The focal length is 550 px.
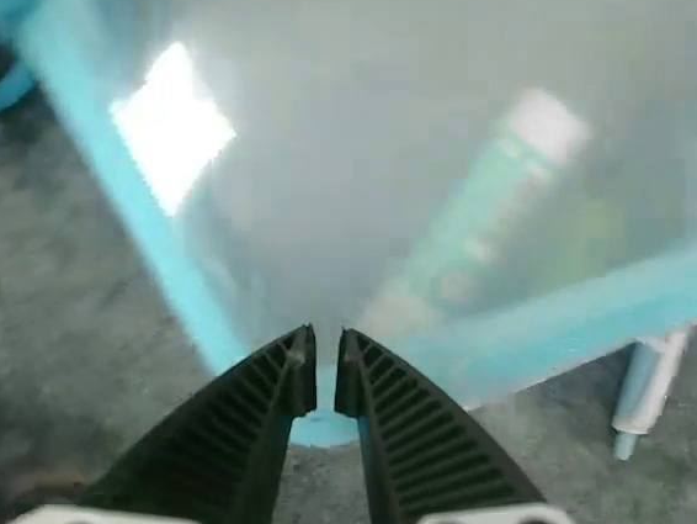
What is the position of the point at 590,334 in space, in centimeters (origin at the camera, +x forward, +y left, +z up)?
(16.9, -7.4, -2.2)

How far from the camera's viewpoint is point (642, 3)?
0.141 meters

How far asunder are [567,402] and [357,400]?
3.83 inches

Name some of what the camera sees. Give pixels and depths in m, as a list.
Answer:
- pen (647, 388): 0.176 m

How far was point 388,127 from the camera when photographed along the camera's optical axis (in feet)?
0.491

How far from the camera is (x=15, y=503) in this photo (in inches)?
7.45

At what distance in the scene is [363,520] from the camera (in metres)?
0.195

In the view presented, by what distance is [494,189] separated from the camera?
0.156 m

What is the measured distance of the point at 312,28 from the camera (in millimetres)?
141

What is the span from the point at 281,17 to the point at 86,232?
0.079 metres

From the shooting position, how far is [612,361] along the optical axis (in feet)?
0.577

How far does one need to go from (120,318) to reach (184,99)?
6.7 centimetres

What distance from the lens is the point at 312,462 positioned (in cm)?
18.6

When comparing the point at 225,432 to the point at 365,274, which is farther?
the point at 365,274

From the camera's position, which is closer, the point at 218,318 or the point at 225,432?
the point at 225,432

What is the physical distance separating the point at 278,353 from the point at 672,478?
6.18 inches

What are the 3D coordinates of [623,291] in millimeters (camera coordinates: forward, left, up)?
(167, -83, -9)
